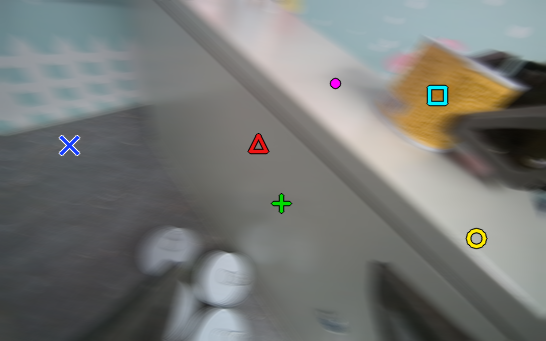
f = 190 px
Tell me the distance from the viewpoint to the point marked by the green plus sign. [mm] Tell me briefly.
Depth: 208 millimeters.
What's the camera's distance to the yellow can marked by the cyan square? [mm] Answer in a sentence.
I'd say 146 millimeters.
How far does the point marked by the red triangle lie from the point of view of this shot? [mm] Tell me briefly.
Approximately 198 millimeters.
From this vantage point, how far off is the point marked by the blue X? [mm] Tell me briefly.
Close to 419 millimeters.
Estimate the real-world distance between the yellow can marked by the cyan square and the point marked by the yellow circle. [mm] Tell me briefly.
Straight line: 96 millimeters.
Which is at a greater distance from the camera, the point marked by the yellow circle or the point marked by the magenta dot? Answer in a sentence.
The point marked by the magenta dot sits farther back.
